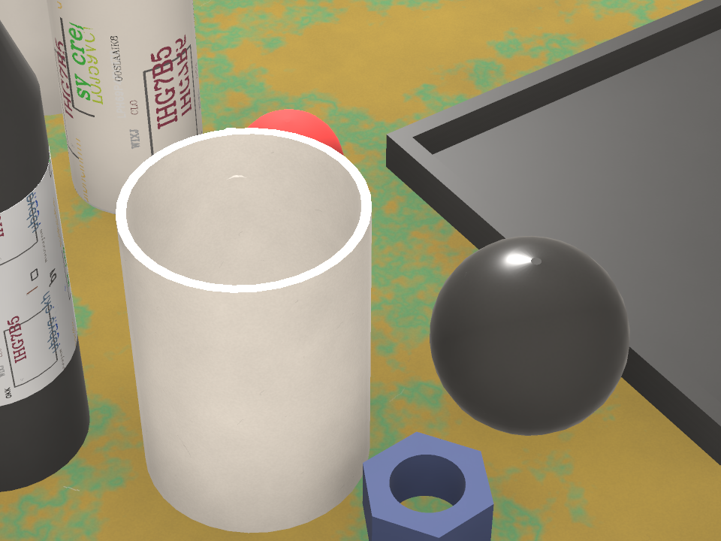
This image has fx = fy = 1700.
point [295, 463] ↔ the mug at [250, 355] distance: 5.2 centimeters
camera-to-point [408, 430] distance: 58.3 centimeters
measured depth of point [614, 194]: 67.3 centimeters
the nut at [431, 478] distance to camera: 55.5 centimeters
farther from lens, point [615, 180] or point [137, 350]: point [615, 180]
